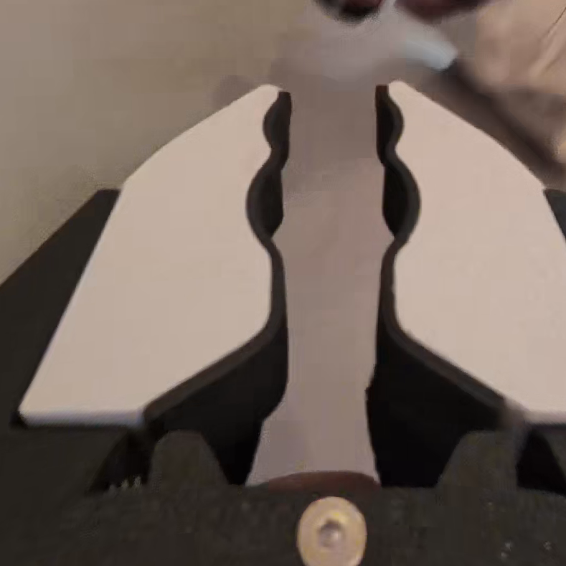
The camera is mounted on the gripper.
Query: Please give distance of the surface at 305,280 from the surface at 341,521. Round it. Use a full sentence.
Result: The segment joining the surface at 305,280 and the surface at 341,521 has a length of 0.18 meters.
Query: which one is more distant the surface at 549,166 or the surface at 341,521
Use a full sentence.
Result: Between the surface at 341,521 and the surface at 549,166, the one that lies farther from the camera is the surface at 549,166.
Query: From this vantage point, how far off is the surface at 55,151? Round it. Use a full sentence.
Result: The camera is separated from the surface at 55,151 by 0.21 meters.
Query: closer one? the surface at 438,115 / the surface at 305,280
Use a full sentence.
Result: Looking at the surface at 438,115 and the surface at 305,280, the camera sits closer to the surface at 438,115.
